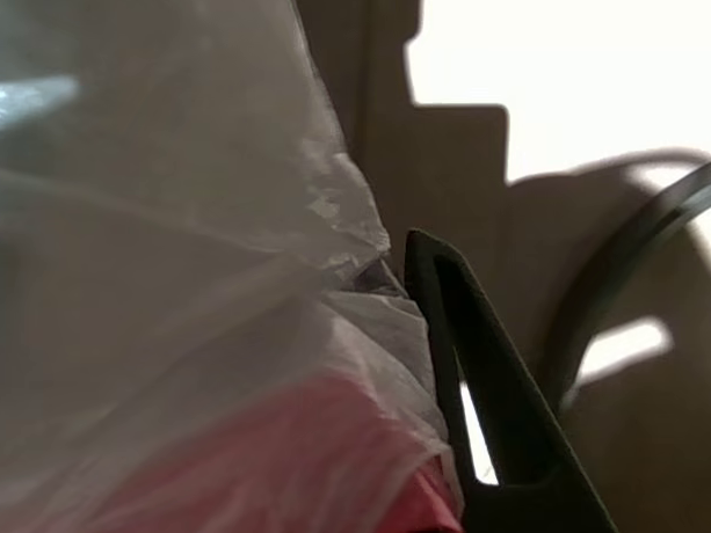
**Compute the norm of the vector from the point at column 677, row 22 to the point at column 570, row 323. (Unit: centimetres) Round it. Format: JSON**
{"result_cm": 14}

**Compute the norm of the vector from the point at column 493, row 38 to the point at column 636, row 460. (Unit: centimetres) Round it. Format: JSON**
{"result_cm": 21}

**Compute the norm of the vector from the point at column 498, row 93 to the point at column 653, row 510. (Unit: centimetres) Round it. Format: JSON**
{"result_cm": 21}

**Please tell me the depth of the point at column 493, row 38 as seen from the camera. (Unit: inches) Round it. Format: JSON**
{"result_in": 12}

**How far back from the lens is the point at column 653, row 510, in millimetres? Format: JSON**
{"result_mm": 363}

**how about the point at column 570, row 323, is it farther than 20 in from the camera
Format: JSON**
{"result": false}

